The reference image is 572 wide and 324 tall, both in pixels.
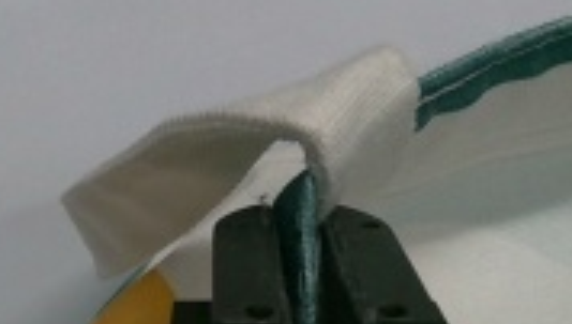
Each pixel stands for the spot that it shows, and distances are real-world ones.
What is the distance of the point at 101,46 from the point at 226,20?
63 millimetres

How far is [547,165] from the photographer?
178 mm

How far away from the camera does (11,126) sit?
0.863 ft

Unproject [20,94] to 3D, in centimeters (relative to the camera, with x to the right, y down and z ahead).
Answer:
(-10.7, -2.7, 27.6)

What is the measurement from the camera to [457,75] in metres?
0.13

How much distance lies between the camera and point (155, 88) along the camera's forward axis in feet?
0.97

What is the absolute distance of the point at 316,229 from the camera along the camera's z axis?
0.10 meters

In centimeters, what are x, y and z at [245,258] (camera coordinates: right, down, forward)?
(-0.6, 1.3, 9.3)

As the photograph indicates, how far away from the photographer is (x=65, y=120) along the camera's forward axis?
0.27 metres

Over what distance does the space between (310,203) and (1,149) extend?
0.19 m

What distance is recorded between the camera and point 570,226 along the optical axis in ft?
0.61

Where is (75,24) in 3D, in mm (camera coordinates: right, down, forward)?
(-96, -62, 314)

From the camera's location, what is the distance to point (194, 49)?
0.32 metres

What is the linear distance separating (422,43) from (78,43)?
166 millimetres

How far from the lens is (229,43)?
326 millimetres

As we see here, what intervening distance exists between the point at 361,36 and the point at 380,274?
275 millimetres
